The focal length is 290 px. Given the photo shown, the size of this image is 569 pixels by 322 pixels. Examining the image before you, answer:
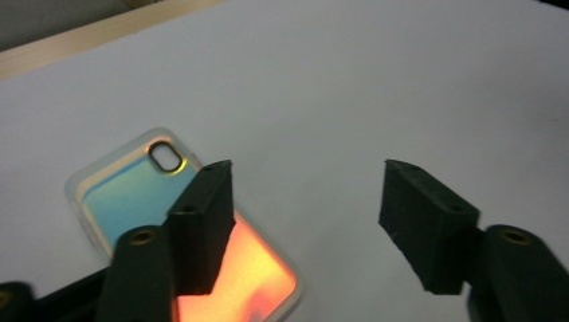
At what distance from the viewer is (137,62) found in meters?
0.276

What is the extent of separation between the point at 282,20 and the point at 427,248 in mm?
328

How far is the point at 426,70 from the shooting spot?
11.17 inches

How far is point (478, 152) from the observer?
21.9cm

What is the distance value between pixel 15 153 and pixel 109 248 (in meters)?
0.113

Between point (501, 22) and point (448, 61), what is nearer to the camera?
point (448, 61)

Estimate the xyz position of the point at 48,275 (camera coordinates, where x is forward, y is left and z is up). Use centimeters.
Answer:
(15.2, 12.4, -6.0)

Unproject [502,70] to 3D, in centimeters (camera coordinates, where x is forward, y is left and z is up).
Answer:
(28.8, -21.9, 9.1)

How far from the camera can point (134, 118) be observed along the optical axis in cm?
22.9

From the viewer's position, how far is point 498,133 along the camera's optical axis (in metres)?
0.232

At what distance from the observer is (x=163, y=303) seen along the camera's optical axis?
50 millimetres

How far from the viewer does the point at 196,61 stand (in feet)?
0.922

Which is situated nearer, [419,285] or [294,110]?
[419,285]

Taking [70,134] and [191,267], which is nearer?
[191,267]

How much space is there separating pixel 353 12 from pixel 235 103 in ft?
0.716

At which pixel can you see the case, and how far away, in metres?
(128,195), 0.183 metres

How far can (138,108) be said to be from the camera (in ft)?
0.776

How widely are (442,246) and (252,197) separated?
131 mm
